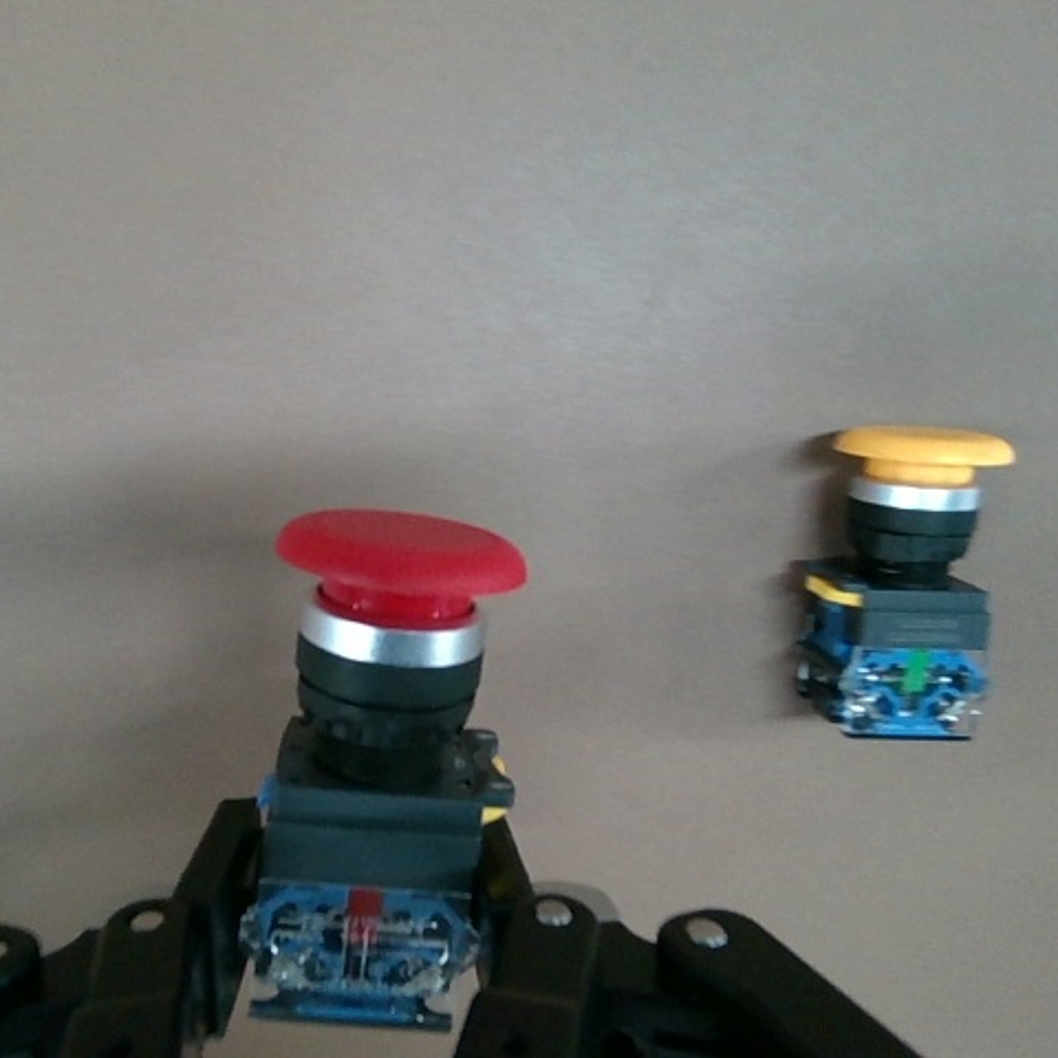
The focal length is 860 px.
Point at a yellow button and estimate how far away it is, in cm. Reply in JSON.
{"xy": [924, 457], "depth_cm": 20.1}
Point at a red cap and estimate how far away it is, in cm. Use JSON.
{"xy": [395, 567], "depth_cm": 11.9}
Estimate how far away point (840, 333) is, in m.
0.223
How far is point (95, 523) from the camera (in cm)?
22.8
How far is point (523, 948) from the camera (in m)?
0.109
